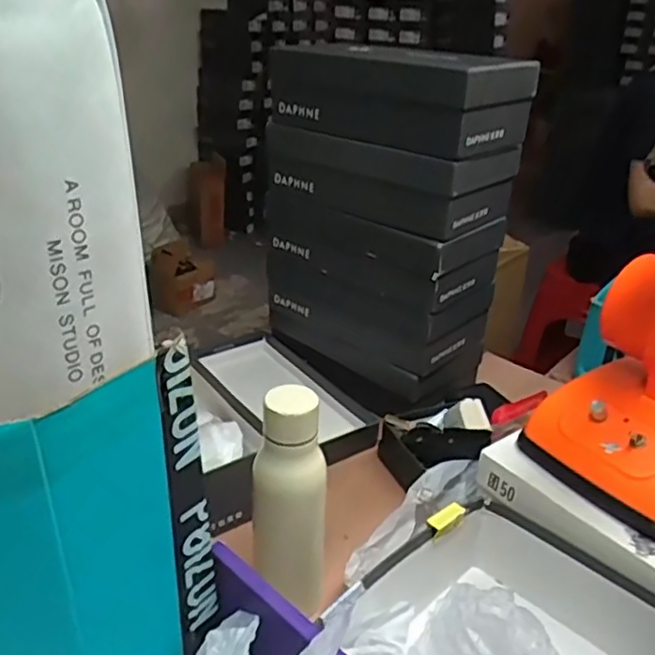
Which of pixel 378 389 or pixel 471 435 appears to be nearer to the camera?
pixel 471 435

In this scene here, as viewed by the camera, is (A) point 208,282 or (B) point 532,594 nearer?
(B) point 532,594

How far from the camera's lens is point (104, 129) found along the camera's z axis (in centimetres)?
33.3

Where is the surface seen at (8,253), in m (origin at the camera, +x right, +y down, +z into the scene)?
(-0.150, -0.035, 0.313)

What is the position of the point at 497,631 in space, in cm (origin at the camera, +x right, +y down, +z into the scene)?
(13.8, 24.6, 53.9)

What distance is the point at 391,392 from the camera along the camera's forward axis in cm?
91.7

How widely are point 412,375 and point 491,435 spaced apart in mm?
153

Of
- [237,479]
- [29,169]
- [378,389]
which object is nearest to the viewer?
[29,169]

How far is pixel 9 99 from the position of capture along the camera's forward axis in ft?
0.951

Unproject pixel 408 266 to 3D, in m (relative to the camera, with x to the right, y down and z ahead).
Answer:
(0.098, -0.074, 0.800)

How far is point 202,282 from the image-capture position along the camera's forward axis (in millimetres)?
2535

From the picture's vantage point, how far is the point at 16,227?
31.1 cm

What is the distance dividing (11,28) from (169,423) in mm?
237

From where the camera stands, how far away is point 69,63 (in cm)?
30.6

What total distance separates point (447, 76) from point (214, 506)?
1.704ft

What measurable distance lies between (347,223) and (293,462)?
374mm

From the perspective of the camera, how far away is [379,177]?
0.794 meters

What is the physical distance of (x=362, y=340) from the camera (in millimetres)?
907

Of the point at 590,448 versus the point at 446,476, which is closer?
the point at 590,448

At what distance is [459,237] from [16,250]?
0.573m

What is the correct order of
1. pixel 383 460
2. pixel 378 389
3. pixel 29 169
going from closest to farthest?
pixel 29 169, pixel 383 460, pixel 378 389

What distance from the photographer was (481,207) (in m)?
0.812

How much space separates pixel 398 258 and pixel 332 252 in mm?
100
